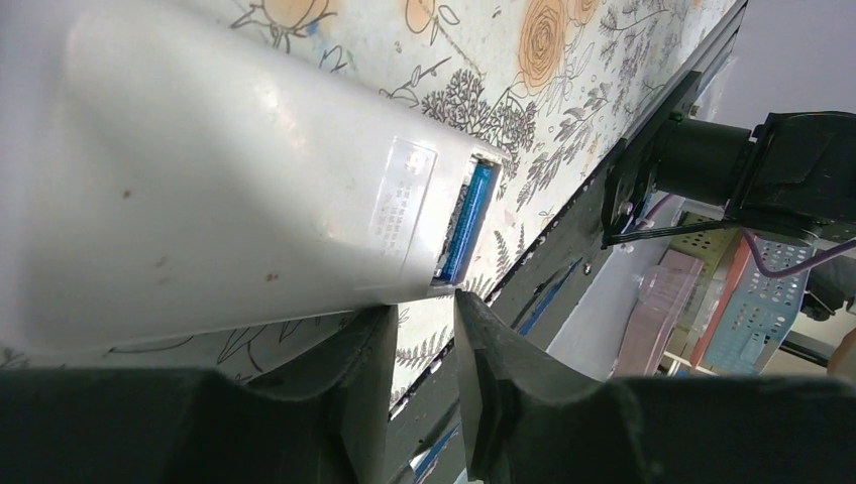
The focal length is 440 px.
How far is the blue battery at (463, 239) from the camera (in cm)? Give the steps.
True span: about 4.2 cm
Opposite edges: (449, 282), (487, 166)
Apparent span = sqrt((487 - 449)^2 + (282 - 166)^2) = 122 px
Depth = focal length * true span / apparent span = 440 * 4.2 / 122 = 15.1 cm
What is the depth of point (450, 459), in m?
0.252
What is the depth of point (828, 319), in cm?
110.7
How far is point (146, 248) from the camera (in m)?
0.067
